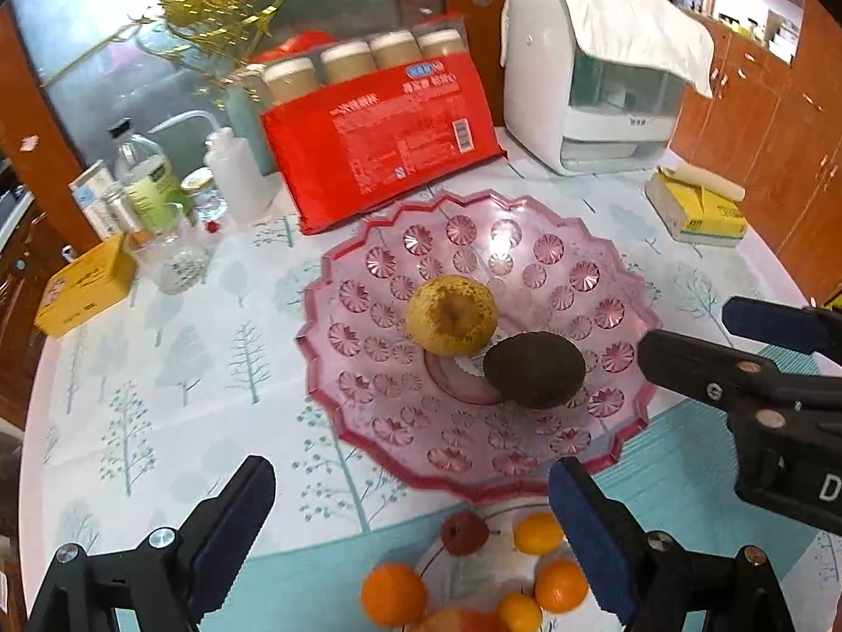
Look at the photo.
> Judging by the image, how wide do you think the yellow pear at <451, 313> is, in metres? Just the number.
0.069
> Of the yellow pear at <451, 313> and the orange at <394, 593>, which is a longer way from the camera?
yellow pear
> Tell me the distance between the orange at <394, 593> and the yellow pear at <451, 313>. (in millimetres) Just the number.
199
